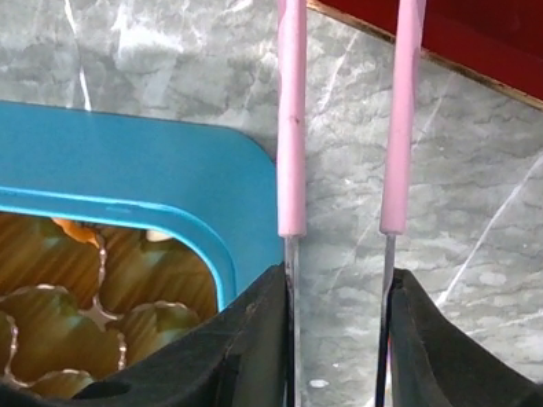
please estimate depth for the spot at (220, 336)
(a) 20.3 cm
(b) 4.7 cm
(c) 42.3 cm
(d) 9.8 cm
(d) 9.8 cm
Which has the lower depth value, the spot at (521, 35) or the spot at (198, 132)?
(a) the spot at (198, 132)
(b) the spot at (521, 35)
(b) the spot at (521, 35)
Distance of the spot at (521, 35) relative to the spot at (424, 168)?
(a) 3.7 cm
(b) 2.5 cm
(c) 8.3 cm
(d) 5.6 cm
(d) 5.6 cm
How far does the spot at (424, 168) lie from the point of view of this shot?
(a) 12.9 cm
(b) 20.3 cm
(b) 20.3 cm
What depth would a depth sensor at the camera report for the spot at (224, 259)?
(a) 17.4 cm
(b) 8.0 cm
(a) 17.4 cm
